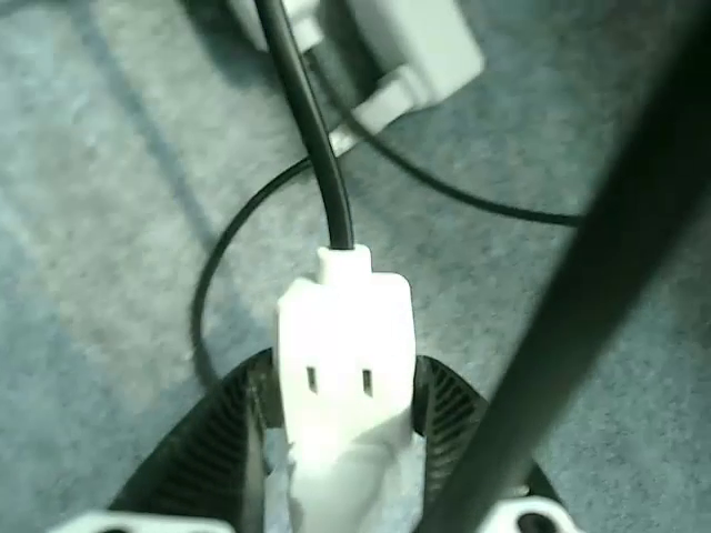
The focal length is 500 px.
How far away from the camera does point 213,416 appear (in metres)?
0.097

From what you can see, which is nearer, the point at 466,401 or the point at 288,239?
the point at 466,401

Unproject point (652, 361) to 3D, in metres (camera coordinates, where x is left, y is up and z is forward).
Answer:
(-0.141, -0.047, 0.249)

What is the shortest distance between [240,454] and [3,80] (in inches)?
5.11

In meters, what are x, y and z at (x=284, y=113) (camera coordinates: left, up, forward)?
(0.028, 0.052, 0.170)

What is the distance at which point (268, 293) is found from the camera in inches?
7.02

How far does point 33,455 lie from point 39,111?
0.357 feet

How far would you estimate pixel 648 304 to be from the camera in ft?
0.793

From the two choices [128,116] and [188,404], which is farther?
[188,404]

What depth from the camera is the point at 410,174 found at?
18.9cm

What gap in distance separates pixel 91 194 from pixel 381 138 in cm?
9.8

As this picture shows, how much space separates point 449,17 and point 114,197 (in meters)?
0.117

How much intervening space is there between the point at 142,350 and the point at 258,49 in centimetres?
10.6

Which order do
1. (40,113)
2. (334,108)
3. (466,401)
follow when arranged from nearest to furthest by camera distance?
(466,401) → (40,113) → (334,108)

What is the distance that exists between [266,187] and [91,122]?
55mm

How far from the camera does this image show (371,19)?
157mm

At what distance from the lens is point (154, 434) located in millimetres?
174

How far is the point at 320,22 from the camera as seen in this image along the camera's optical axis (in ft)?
0.553

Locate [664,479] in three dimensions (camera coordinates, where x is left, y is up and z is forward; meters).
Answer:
(-0.159, -0.114, 0.268)

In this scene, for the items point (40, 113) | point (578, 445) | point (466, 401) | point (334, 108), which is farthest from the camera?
point (578, 445)

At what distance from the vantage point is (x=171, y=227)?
164 millimetres

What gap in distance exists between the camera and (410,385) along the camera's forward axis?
11.4 centimetres

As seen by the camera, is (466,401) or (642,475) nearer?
(466,401)
